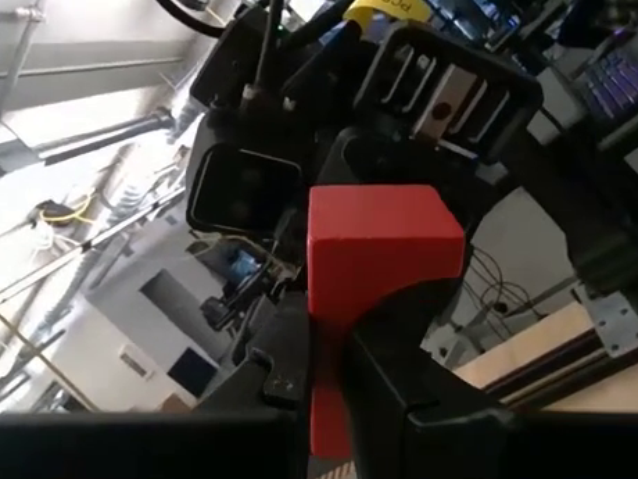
In this photo, of the spot at <182, 288> and the block at <376, 260>, the more distant one is the spot at <182, 288>.
The spot at <136, 163> sits 4.58 m from the camera.
From the camera's viewpoint, the farther of the spot at <291, 115> and the spot at <405, 382> is the spot at <291, 115>.
Looking at the spot at <210, 347> and the spot at <472, 345>, the one further back is the spot at <210, 347>.
From the lens, the spot at <516, 99> is about 0.16 m away.
